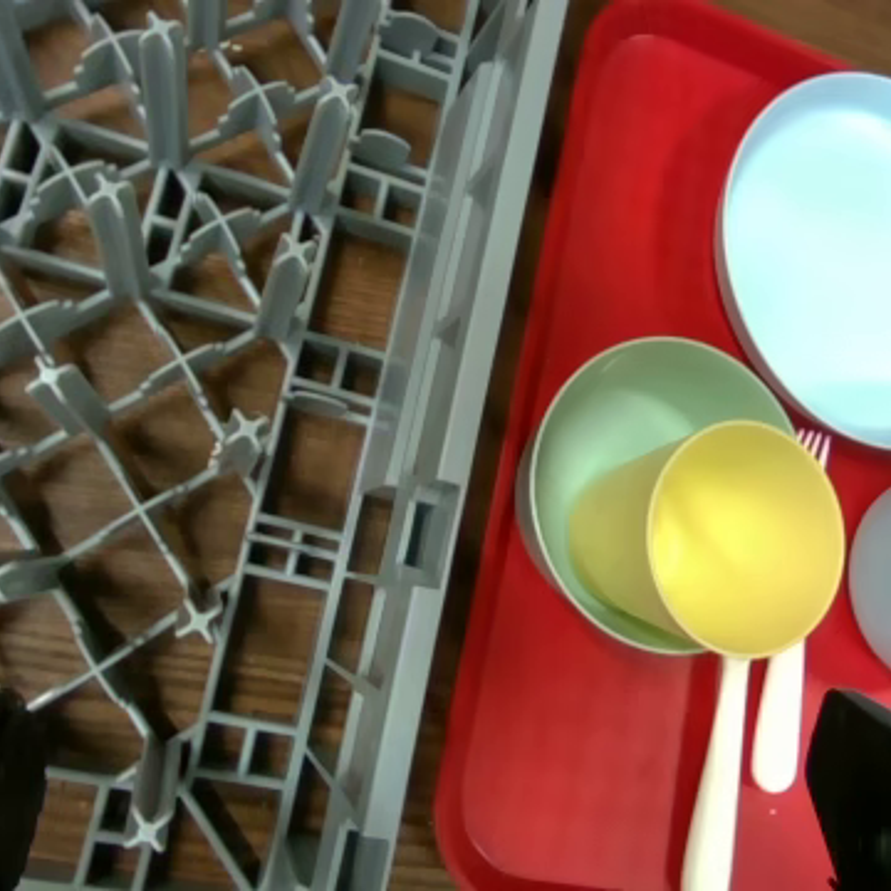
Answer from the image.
Please report the distance between the fingertips and the red tray near (582, 714). Give it in inches. -> About 10.1 inches
Is the separation between the thin white utensil near (775, 751) and the tool tip below 20 inches? True or false? -> True
How much do the fingers need to go left or right to get in line with the yellow cup near (704, 523), in inches? -> Right: 4.4 inches
Going 10 inches along the direction the fingers point: short of the yellow cup near (704, 523) still? True or false? -> False
